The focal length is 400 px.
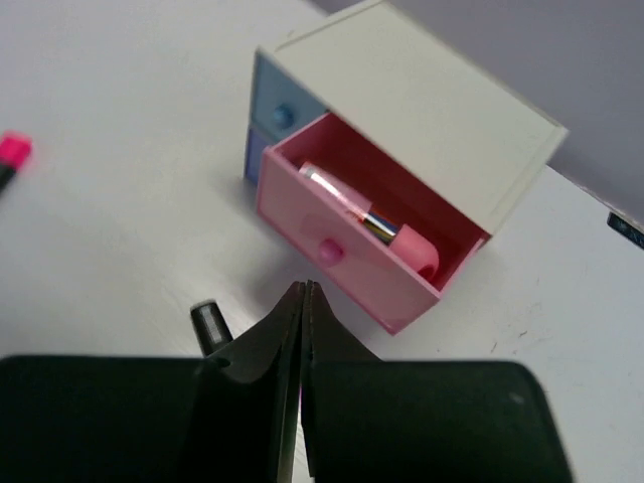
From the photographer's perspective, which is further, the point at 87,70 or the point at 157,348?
the point at 87,70

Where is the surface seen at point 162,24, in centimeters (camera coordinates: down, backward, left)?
(-30.7, -53.7, 22.0)

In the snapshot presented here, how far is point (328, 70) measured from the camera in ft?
1.029

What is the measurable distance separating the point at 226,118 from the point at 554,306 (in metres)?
0.449

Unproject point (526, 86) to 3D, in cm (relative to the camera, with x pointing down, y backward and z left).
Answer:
(-23.4, -56.6, -29.7)

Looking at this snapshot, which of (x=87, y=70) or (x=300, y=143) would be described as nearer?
(x=300, y=143)

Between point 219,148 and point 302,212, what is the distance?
0.727ft

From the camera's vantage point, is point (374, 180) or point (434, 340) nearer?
point (374, 180)

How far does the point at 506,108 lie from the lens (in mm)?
348

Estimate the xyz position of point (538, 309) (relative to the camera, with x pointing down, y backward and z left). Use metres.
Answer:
(0.071, -0.448, -0.248)

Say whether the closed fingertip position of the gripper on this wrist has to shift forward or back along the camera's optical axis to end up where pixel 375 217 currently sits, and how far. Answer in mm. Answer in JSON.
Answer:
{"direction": "forward", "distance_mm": 141}

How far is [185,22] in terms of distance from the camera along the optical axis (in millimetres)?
550

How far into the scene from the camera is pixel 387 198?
315 mm

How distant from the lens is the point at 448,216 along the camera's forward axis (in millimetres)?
284

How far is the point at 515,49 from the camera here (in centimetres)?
54.5

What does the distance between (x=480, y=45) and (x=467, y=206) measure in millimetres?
415

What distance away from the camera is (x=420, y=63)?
0.349m

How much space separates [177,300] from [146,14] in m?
0.429

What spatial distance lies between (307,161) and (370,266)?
110 mm

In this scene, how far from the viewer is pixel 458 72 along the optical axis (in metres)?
0.357

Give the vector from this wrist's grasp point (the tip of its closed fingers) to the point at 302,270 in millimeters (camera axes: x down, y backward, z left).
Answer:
(6, -251, 14)

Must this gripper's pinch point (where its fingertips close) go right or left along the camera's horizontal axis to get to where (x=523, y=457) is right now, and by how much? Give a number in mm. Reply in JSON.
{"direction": "right", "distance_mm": 21}

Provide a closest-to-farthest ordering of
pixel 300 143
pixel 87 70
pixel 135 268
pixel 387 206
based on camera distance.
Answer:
pixel 300 143
pixel 387 206
pixel 135 268
pixel 87 70

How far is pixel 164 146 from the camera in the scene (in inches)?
17.17

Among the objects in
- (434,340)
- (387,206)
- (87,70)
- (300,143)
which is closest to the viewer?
(300,143)

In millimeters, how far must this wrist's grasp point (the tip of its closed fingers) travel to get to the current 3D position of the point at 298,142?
168

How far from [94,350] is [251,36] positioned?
471mm
